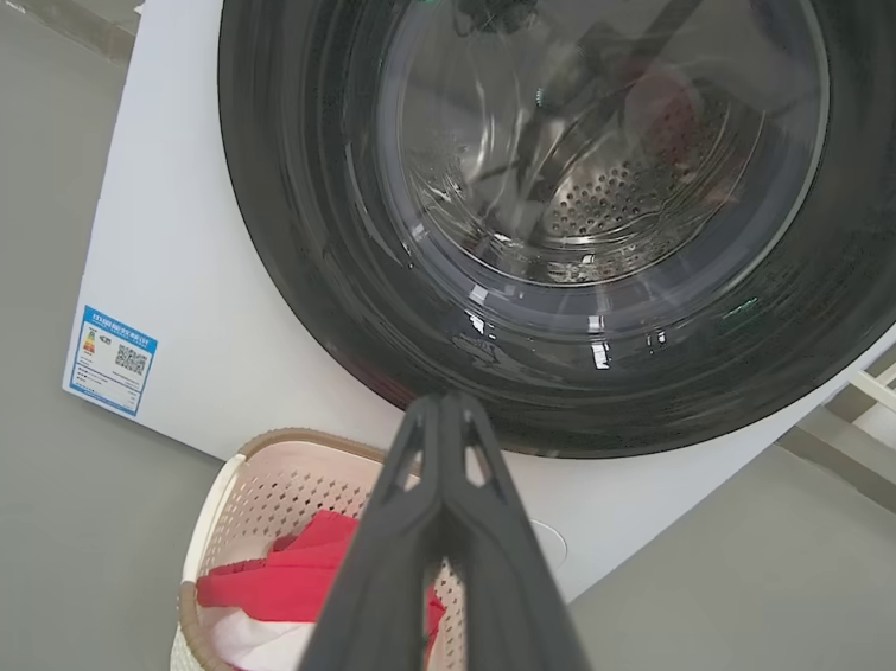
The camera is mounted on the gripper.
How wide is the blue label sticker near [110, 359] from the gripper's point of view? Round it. 7 cm
